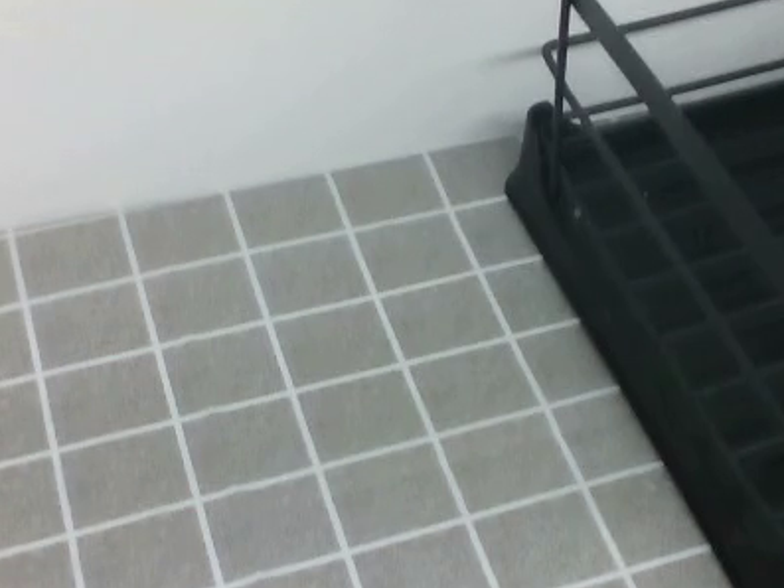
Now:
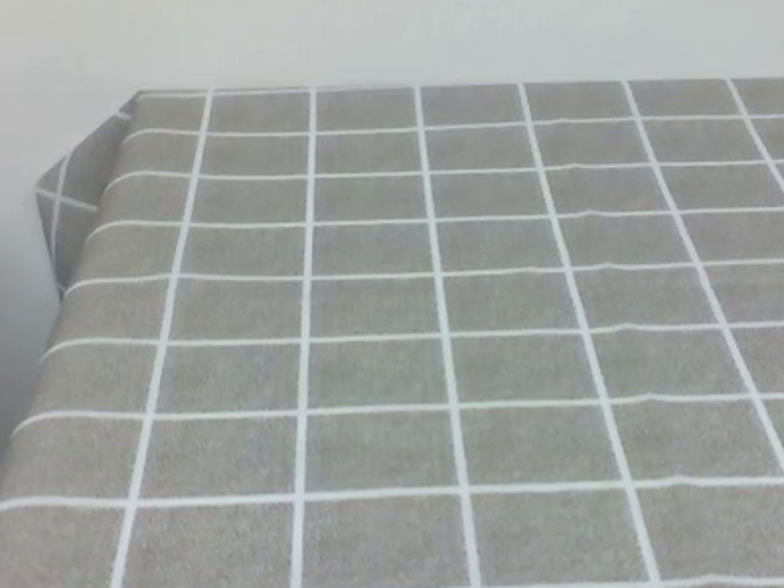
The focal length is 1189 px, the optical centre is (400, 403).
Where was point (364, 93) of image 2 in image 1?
out of view
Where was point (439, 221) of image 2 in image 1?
[62, 452]
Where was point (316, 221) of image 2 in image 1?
out of view
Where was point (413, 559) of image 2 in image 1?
out of view
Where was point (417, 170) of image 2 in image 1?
[30, 373]
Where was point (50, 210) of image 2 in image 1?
out of view
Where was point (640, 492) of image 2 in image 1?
out of view
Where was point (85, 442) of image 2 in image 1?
out of view
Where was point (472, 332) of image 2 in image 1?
out of view
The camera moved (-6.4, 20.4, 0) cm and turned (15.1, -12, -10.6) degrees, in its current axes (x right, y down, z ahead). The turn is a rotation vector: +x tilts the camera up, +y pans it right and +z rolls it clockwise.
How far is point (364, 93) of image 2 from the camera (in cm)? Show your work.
In image 1: out of view, so can't triangulate
Depth ≈ 57.4 cm
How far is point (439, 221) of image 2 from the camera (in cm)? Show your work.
In image 1: (62, 452)
Lens distortion: small
With the camera's turn undone = (62, 452) rotated by (-15.1, 12, 10.6) degrees = (279, 726)
Shift in y = 726 - 221 = 505 px
Pixels from centre = 726 - 403 = 323 px
Depth = (focal length * move down - pixels from centre * move ahead) / shift = (1189 * 20.4 - 323 * 0) / 505 = (24255.6 - 0) / 505 = 24255.6 / 505 = 48.0 cm
